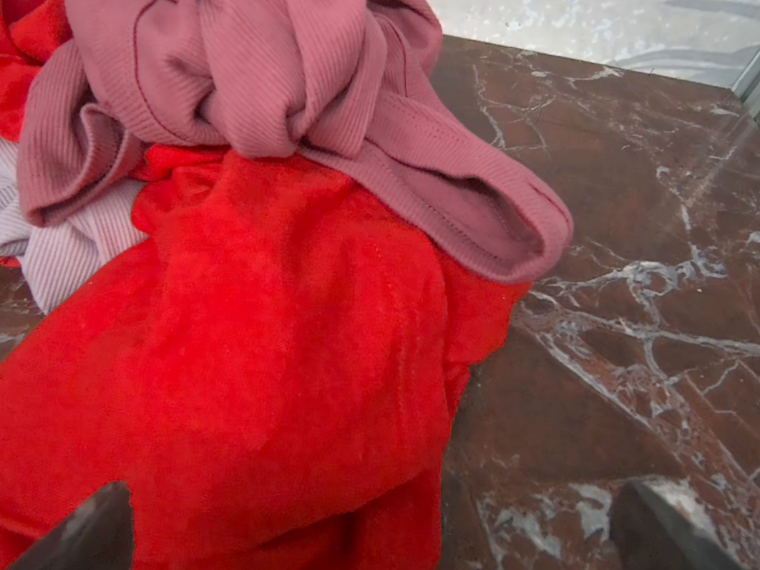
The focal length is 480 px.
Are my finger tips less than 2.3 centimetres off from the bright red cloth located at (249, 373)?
no
